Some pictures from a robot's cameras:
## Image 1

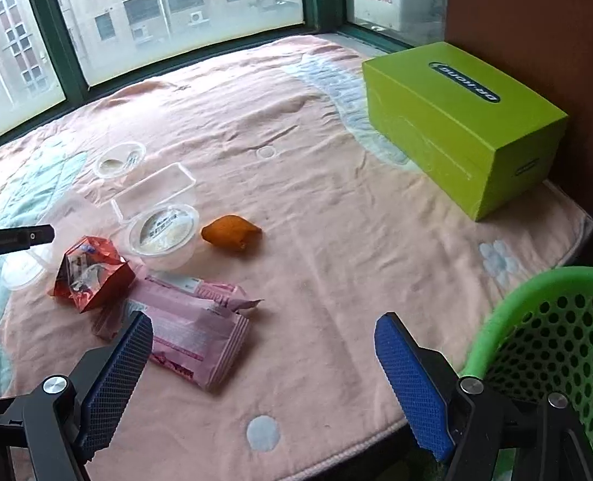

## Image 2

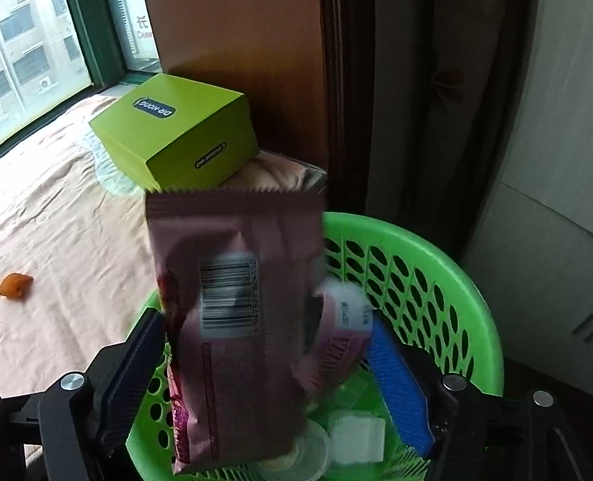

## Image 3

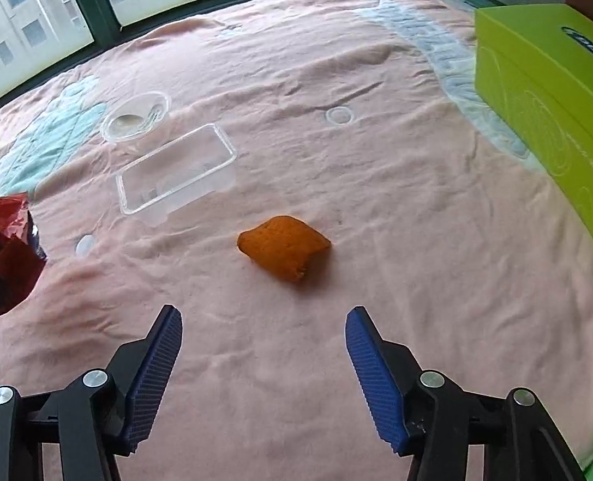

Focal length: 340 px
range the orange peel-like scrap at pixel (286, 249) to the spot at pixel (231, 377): 73 millimetres
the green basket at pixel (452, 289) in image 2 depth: 235 millimetres
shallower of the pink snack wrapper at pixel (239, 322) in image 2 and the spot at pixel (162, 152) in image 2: the pink snack wrapper at pixel (239, 322) in image 2
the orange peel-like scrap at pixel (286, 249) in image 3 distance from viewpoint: 178 millimetres
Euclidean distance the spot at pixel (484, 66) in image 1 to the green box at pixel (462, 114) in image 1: 128 millimetres
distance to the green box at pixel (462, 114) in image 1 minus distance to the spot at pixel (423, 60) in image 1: -74 millimetres
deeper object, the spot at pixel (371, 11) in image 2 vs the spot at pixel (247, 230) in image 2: the spot at pixel (371, 11) in image 2
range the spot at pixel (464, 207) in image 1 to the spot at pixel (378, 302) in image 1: 139 millimetres
